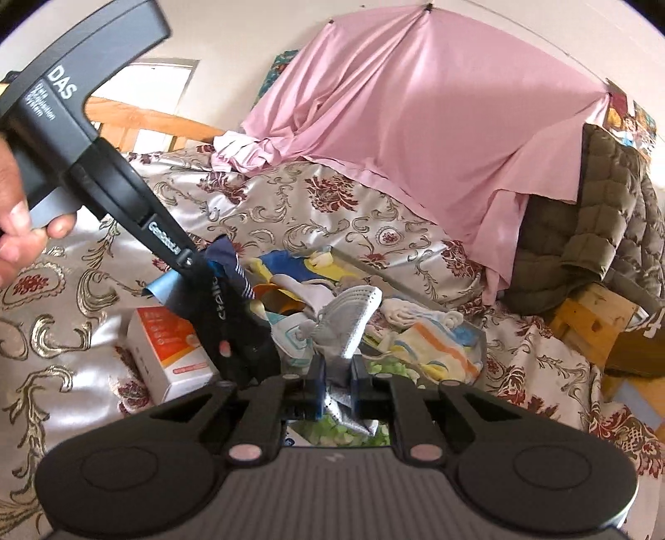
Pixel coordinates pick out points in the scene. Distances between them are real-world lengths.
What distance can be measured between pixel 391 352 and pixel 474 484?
13.44 inches

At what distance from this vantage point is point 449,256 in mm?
696

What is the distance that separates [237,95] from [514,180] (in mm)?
1227

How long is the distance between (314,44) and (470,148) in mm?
796

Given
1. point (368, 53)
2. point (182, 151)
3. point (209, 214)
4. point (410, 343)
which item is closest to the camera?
point (410, 343)

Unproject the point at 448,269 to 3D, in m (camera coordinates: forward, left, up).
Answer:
(0.676, -0.257, 0.045)

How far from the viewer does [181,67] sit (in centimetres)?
120.6

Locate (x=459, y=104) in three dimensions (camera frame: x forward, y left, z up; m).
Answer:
(0.947, -0.465, 0.695)

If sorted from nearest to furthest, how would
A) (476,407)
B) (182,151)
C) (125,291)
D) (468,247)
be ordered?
(476,407)
(125,291)
(182,151)
(468,247)

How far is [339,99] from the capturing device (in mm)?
1009

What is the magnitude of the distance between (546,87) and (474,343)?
1174mm

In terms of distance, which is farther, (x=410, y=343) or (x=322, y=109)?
(x=322, y=109)

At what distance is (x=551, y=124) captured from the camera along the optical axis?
858mm

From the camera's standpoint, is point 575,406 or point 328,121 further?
point 328,121

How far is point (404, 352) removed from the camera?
1.216 ft

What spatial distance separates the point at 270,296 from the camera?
1.140 ft

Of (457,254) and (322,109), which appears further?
(322,109)

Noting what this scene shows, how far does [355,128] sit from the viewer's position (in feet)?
3.359

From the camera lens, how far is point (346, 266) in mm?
600

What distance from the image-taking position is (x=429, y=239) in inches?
27.75

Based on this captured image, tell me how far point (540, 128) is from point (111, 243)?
4.356 ft

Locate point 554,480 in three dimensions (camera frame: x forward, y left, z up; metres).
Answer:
(0.038, -0.041, -0.036)

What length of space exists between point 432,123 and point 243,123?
0.745m
